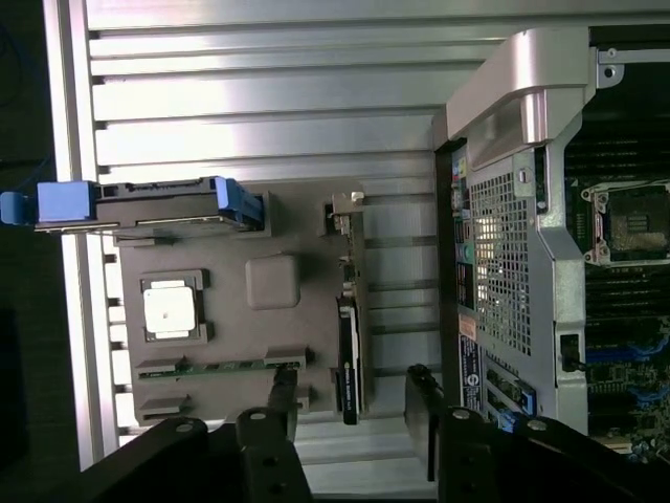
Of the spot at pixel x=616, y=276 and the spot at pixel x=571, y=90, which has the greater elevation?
spot at pixel x=571, y=90
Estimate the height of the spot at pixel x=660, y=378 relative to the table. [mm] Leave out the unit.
19
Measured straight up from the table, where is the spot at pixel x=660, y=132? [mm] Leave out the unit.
21
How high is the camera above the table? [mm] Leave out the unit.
377
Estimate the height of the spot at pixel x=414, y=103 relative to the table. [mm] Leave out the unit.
0
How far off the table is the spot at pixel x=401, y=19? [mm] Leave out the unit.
0
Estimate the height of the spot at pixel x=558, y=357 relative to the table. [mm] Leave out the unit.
167
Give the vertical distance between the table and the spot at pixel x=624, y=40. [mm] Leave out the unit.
168
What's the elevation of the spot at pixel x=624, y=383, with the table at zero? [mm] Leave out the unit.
18
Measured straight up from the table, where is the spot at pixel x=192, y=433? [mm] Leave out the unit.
279
